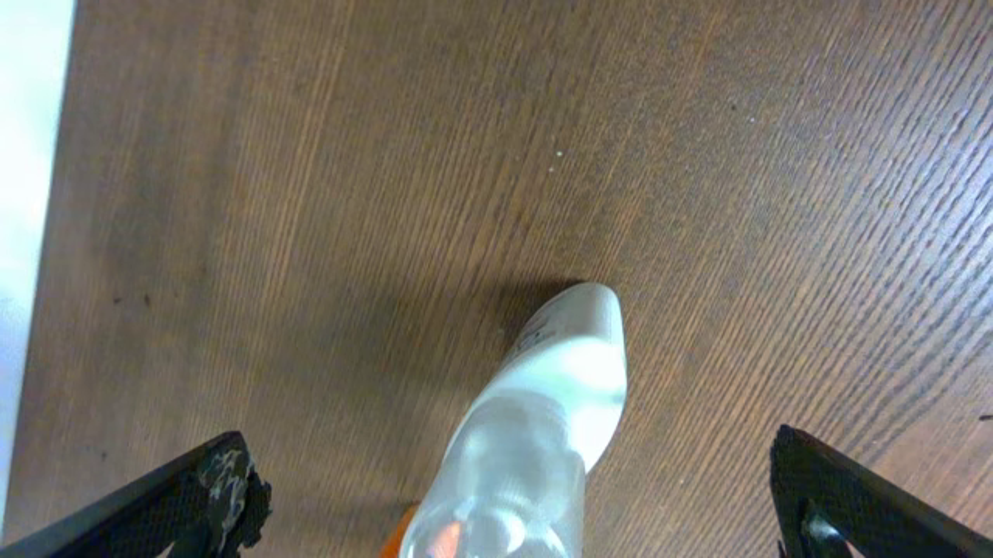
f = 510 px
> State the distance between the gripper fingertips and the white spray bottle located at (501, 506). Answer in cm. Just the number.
1.0
